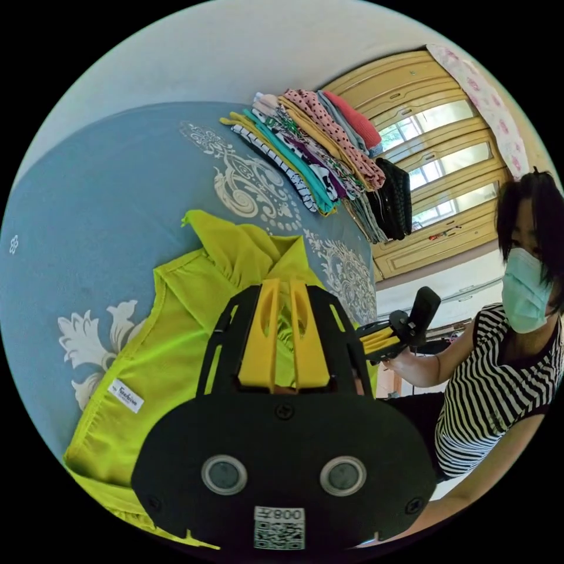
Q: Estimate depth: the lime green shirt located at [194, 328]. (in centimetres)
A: 17.2 centimetres
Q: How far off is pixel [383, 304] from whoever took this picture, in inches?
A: 83.3 inches
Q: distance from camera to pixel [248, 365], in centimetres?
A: 6.7 centimetres
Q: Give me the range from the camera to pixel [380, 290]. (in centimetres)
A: 192.3 centimetres
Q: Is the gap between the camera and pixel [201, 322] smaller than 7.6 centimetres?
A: no
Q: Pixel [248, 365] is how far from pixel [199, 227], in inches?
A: 6.8 inches
